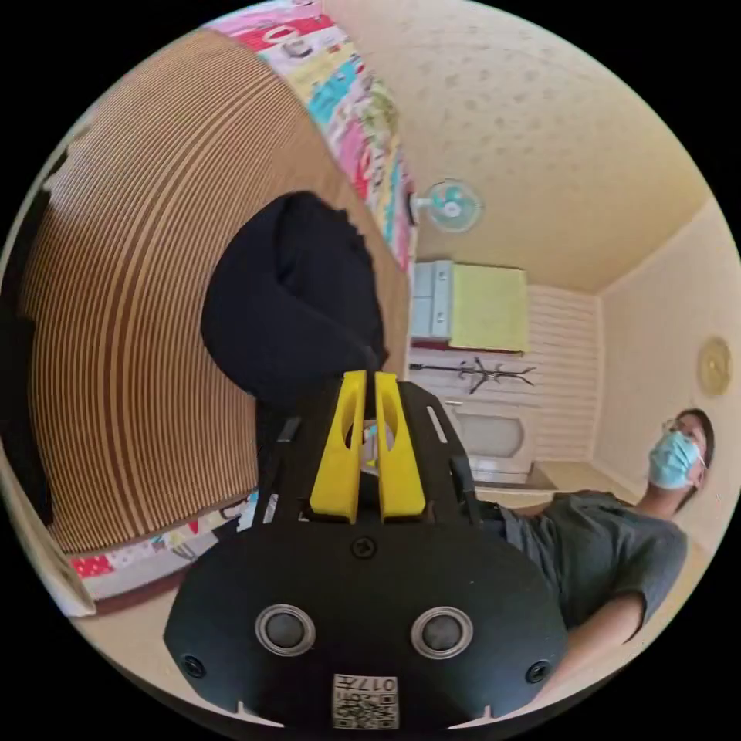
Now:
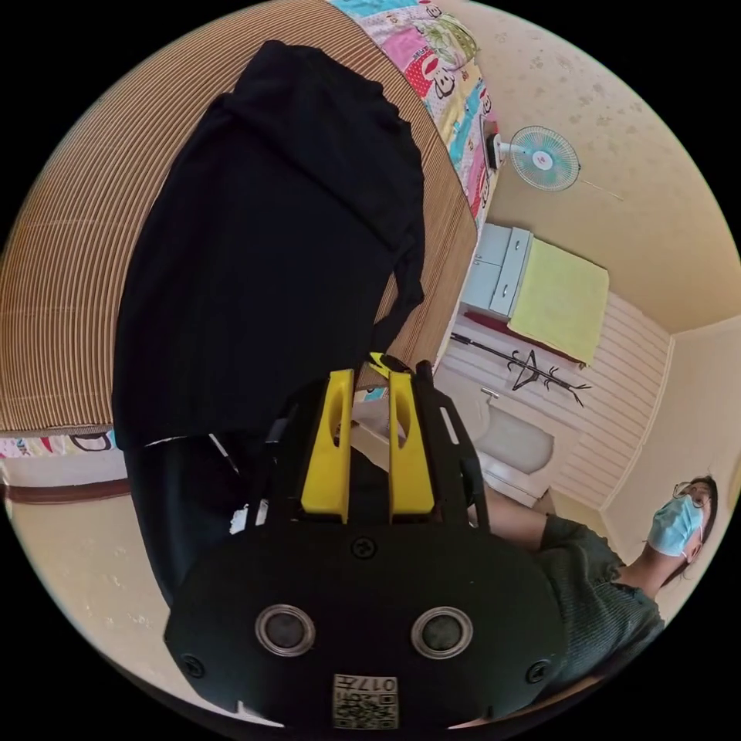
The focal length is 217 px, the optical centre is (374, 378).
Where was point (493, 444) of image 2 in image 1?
[471, 444]
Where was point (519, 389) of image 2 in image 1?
[476, 391]
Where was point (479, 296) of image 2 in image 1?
[420, 327]
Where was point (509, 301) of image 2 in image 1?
[446, 323]
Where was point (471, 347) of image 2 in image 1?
[425, 371]
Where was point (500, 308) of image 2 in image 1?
[440, 332]
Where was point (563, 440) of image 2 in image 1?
[528, 418]
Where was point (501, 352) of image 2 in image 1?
[451, 367]
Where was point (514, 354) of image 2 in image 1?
[462, 365]
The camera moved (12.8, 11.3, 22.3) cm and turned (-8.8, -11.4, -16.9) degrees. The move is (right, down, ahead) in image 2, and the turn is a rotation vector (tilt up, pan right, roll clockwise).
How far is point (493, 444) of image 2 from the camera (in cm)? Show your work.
Same point in image 1: (471, 444)
Lens distortion: too large to triangulate
Estimated depth ~ 218.8 cm
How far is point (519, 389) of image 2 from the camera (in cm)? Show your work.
Same point in image 1: (476, 391)
Lens distortion: too large to triangulate
Estimated depth ~ 199.6 cm
